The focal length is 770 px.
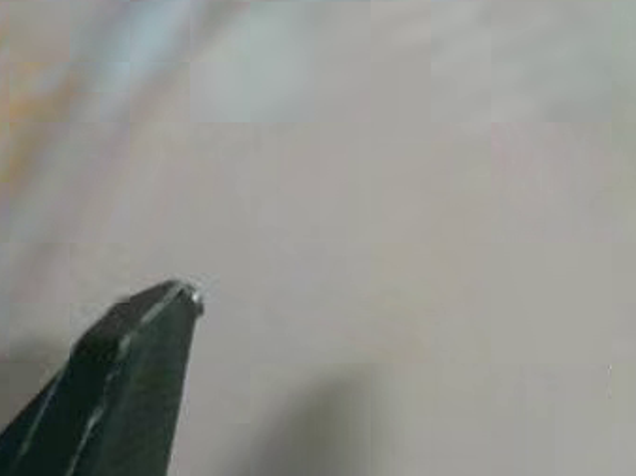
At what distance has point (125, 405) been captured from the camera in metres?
0.083

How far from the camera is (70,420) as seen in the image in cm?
7.7

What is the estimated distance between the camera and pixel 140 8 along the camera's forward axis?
0.161 meters

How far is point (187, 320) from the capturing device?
0.361ft

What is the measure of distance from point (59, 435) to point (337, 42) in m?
0.121

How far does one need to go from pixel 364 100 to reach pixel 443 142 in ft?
0.068

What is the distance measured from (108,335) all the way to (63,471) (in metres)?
0.018

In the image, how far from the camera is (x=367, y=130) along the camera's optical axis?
0.169 m

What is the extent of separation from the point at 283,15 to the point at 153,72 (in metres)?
0.034

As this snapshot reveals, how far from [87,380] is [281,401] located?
64 mm

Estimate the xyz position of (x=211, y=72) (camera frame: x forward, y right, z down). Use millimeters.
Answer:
(161, -22, -35)

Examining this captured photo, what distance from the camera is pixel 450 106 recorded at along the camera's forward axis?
18.0cm

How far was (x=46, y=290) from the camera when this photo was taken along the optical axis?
0.449ft

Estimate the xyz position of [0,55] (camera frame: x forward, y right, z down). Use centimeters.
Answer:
(15.4, -6.2, -3.6)

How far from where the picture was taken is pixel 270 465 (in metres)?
0.137

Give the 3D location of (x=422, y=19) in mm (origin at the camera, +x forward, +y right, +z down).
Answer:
(186, 26, -54)

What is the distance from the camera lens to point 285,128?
0.161 meters
